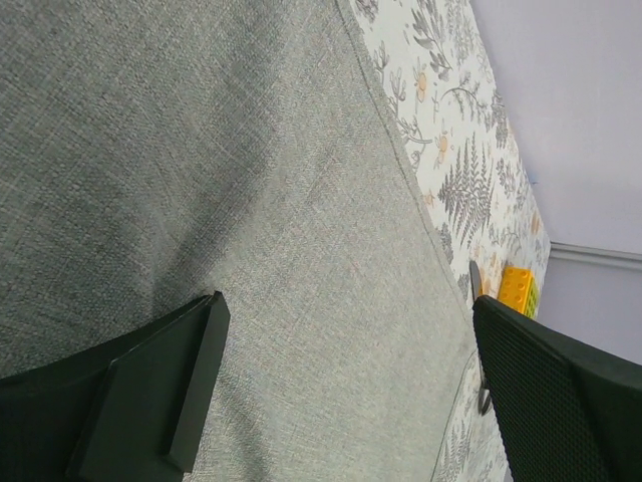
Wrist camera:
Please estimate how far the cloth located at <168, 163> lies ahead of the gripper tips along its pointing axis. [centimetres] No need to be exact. 2 cm ahead.
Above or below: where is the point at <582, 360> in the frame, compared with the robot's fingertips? The point at <582, 360> appears below the robot's fingertips in the frame.
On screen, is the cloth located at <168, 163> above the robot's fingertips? Yes.
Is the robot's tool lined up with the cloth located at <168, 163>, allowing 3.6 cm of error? No.
